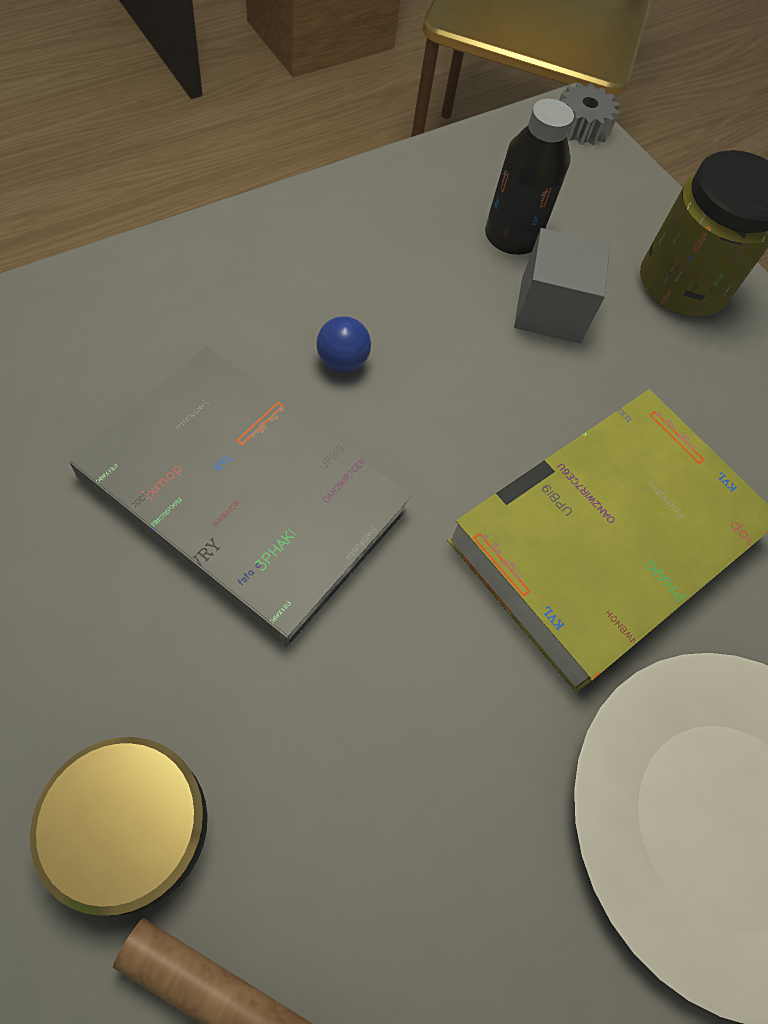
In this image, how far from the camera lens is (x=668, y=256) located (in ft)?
1.98

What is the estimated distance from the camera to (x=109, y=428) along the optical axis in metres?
0.51

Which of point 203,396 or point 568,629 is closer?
point 568,629

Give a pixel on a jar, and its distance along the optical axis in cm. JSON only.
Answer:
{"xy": [710, 235], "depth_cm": 56.4}

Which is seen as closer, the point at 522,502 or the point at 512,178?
the point at 522,502

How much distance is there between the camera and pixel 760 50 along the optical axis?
2.47 metres

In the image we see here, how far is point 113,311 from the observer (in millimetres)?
577

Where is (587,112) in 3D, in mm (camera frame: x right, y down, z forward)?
(186, -365, 705)

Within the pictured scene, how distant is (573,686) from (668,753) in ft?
0.22

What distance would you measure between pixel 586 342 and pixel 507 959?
1.426ft

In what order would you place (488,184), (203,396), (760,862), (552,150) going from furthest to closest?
(488,184), (552,150), (203,396), (760,862)

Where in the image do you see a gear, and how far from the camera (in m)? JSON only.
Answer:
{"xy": [590, 113], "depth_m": 0.705}

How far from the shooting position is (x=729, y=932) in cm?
42.8

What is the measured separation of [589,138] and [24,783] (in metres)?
0.70

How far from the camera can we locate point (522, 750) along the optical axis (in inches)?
18.30

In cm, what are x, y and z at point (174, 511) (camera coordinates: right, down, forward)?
(-13.2, 0.0, 48.7)

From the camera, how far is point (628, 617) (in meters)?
0.48

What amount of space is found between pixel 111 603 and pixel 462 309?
346 millimetres

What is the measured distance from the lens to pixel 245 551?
0.48 metres
